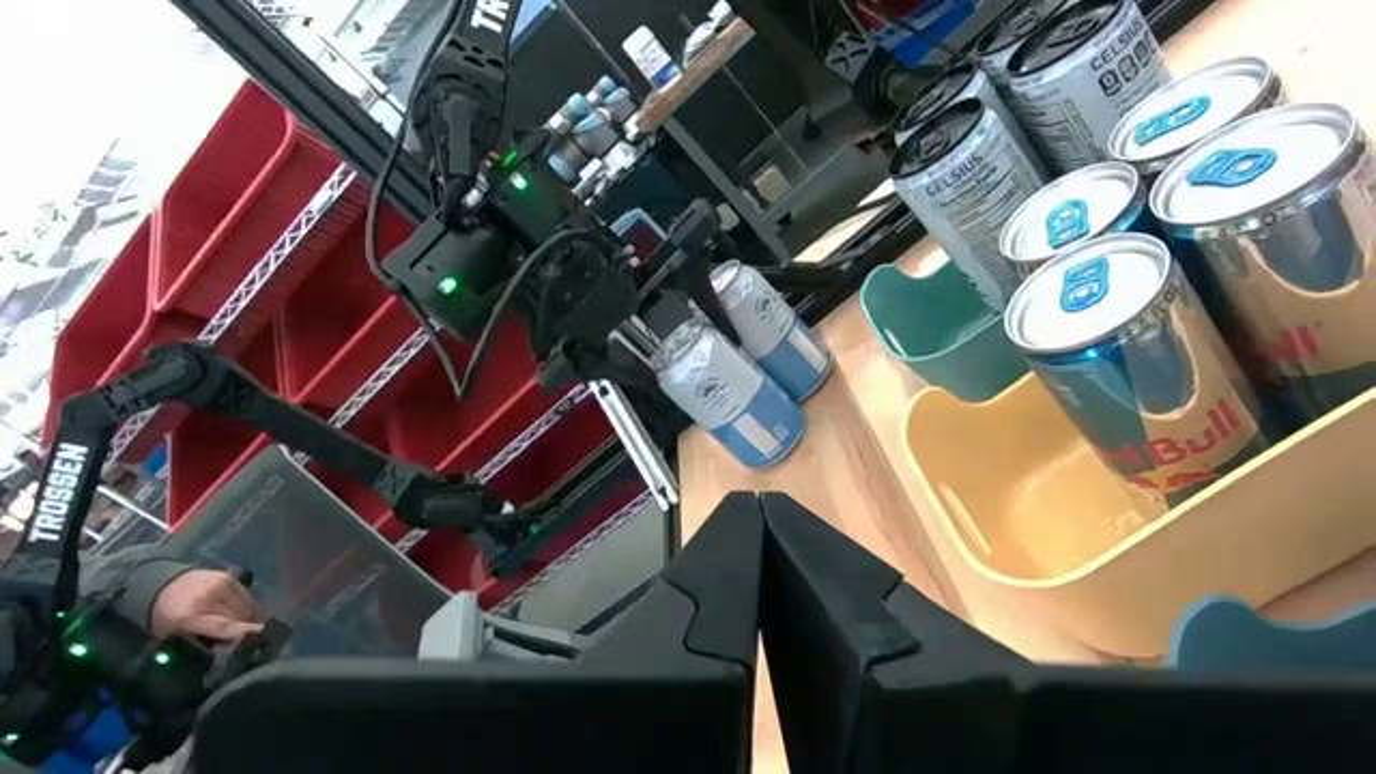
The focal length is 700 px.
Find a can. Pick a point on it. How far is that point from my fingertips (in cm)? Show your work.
Where the fingertips would meet: at (753, 511), depth ≈ 10.9 cm
Can: at (721, 388), depth ≈ 51.3 cm
Forward = object depth − fingertip depth = 51.3 − 10.9 = 40.4 cm
Right of the fingertips ≈ 1.5 cm
Down from the fingertips ≈ -2.2 cm
Total distance = √(forward² + right² + down²) = √(40.4² + 1.5² + (-2.2)²) = 40.5 cm
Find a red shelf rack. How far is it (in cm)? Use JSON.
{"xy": [282, 323], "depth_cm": 174.3}
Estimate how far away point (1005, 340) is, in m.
0.348
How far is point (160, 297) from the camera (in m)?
1.598
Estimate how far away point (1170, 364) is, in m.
0.210
